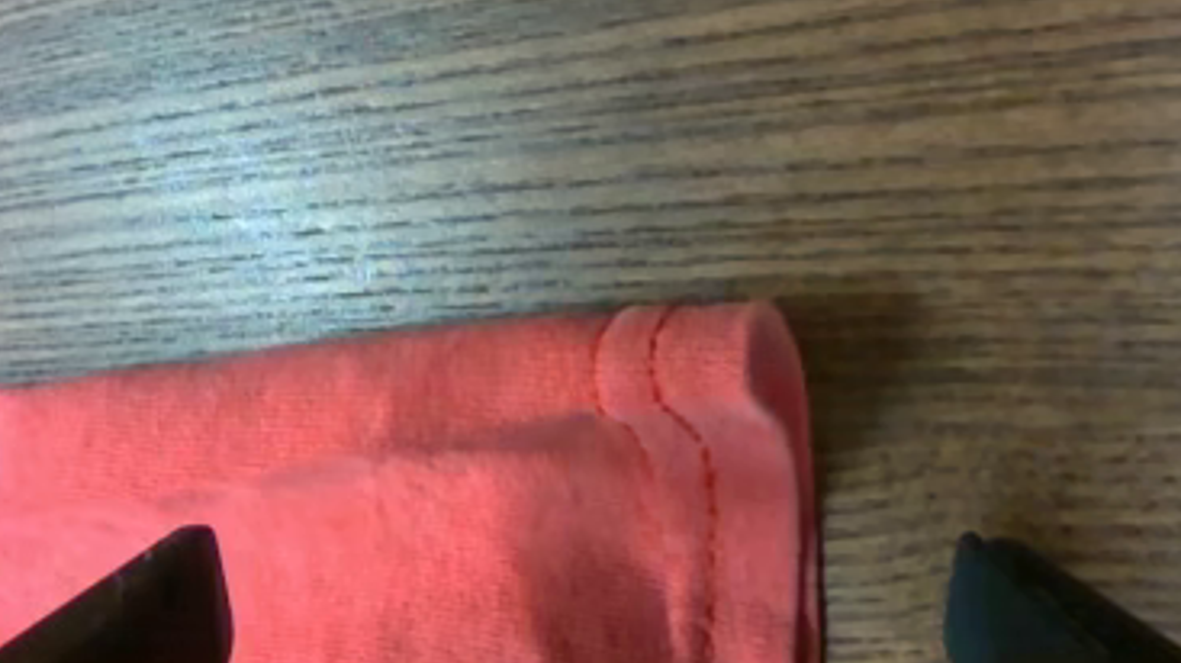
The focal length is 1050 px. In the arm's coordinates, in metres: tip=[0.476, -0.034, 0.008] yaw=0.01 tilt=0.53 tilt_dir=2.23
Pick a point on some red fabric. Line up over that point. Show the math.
Red fabric: pixel (503, 497)
Spot straight below the gripper: (661, 529)
Offset right in the image ≈ -0.018 m
Offset up in the image ≈ 0.001 m
Image right, in the arm's axes = (cos(yaw), sin(yaw)) = (cos(0.01), sin(0.01)) = (1.000, 0.010)
Image up, in the arm's axes = (-sin(yaw), cos(yaw)) = (-0.010, 1.000)
Move = offset right × image right + offset up × image up = -0.018 × (1.000, 0.010) + 0.001 × (-0.010, 1.000) = (-0.018, 0.001) m
Goal = tip + move = (0.476, -0.034) + (-0.018, 0.001) = (0.458, -0.033) m
Length of the move = √((-0.018)² + 0.001²) = 0.018 m
Lined up already (within 0.02 m)? 0.018 < 0.02, so yes
